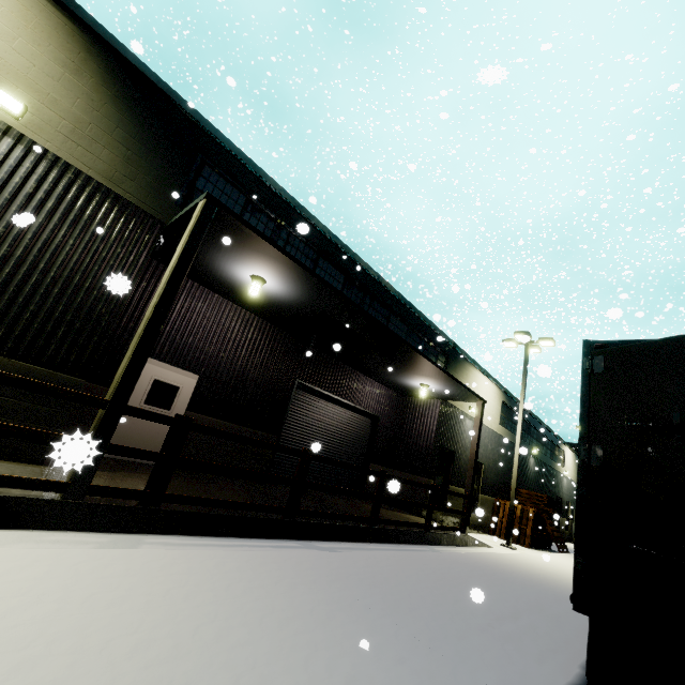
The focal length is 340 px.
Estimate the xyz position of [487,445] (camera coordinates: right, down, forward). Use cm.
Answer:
(791, 563, 1867)

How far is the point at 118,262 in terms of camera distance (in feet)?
21.7

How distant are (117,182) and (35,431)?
4905 mm

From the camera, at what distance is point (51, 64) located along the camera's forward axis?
6.02m

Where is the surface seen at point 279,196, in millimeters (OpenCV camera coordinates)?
(-1715, -4002, 9383)

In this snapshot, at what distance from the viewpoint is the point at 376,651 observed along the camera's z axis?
3.15 meters

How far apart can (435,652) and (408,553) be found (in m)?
4.34

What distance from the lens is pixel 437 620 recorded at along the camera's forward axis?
13.9 feet

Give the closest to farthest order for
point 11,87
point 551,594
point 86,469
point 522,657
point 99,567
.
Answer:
point 99,567, point 522,657, point 86,469, point 11,87, point 551,594

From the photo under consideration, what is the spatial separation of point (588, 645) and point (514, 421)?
20400mm

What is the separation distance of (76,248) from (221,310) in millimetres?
4248

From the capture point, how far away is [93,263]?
6.34 meters

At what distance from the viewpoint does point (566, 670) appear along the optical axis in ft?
12.5

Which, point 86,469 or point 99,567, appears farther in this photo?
point 86,469

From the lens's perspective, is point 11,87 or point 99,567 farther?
point 11,87

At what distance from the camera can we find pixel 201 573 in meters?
3.75

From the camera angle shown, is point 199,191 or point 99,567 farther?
point 199,191

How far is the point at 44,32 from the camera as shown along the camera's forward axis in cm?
596

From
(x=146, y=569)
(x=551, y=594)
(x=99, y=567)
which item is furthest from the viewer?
(x=551, y=594)

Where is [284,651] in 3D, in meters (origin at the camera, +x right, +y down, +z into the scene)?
(-0.47, 2.47, 2.74)

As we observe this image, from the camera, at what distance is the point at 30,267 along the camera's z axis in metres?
5.72

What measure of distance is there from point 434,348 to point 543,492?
18533mm

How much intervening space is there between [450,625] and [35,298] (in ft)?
25.8
